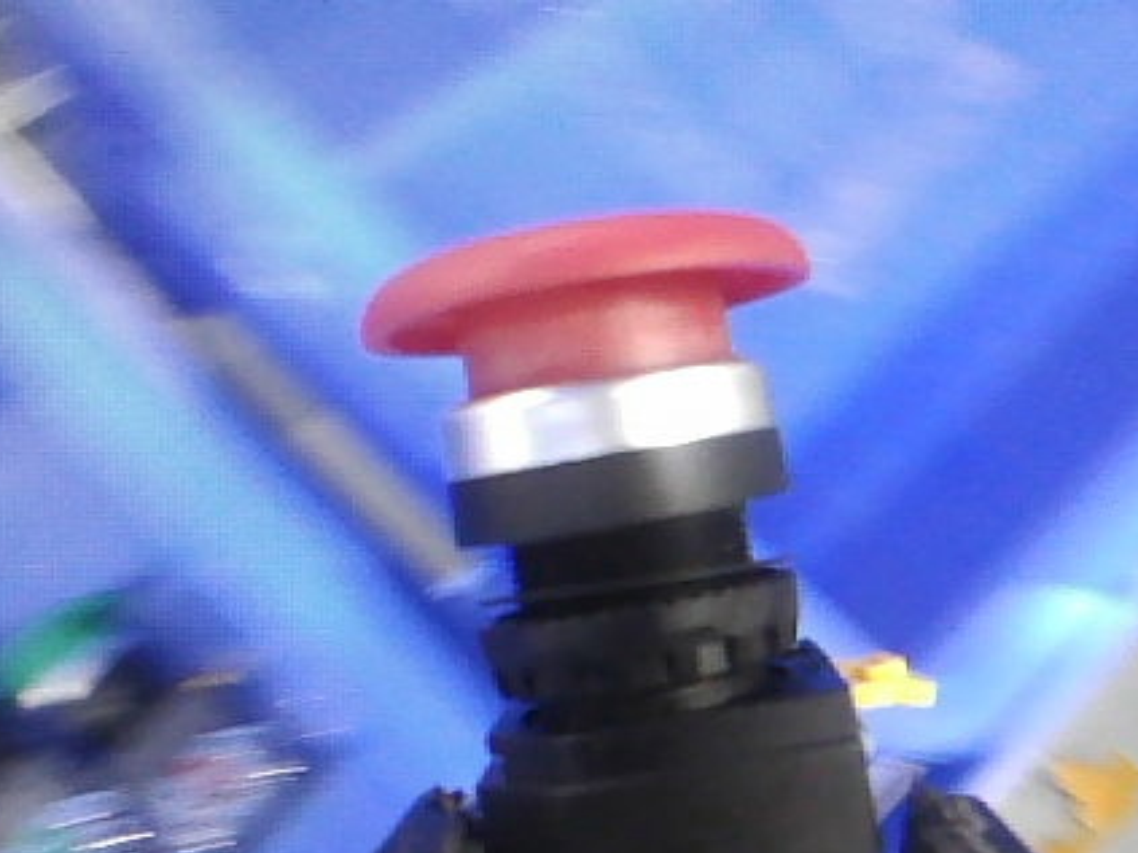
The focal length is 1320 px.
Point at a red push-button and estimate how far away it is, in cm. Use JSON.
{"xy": [598, 310], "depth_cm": 10.6}
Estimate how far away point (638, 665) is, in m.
0.11
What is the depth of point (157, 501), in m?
0.23
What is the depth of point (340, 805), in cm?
36.6
